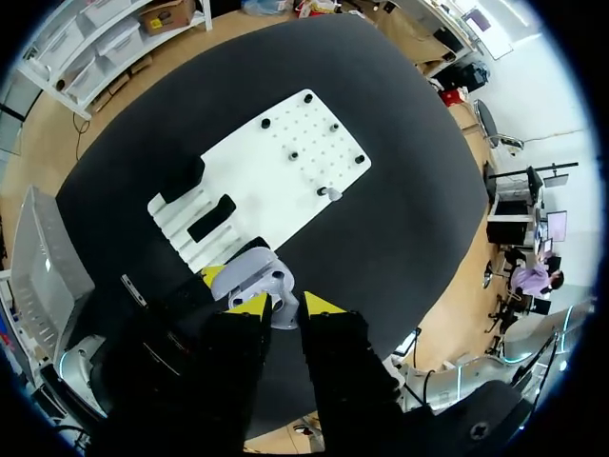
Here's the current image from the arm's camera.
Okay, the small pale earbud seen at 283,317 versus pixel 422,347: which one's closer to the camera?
The small pale earbud seen at 283,317.
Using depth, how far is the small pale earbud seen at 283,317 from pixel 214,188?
0.190m.
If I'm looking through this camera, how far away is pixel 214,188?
0.239m.
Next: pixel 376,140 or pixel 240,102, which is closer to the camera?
Pixel 240,102.
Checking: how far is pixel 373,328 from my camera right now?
0.297m.
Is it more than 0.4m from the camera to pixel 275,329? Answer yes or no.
No.
